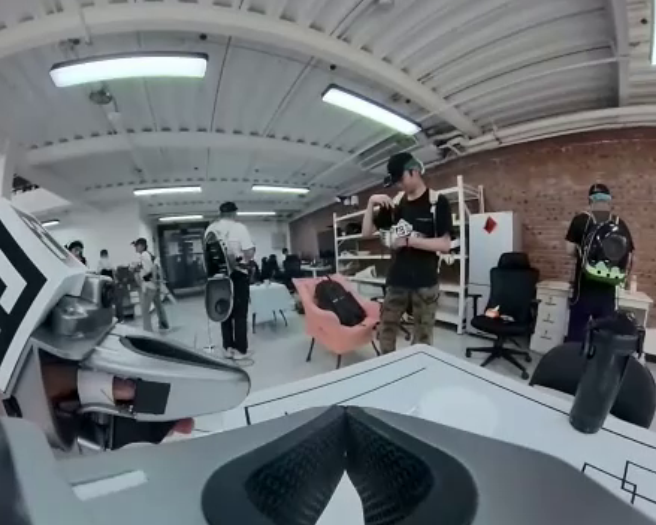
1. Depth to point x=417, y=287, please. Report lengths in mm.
1335 millimetres.
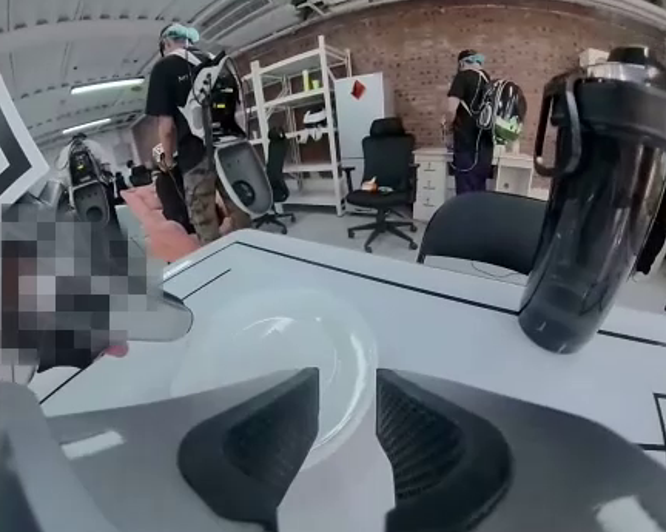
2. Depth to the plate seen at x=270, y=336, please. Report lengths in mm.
199 millimetres.
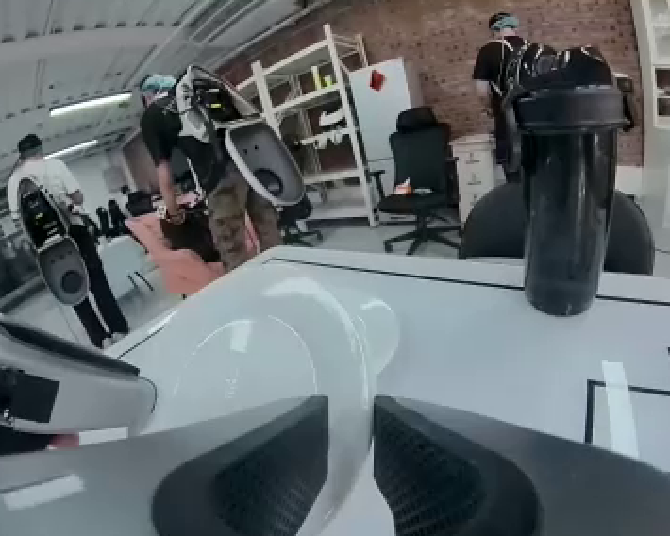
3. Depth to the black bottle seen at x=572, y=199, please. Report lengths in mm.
160 millimetres.
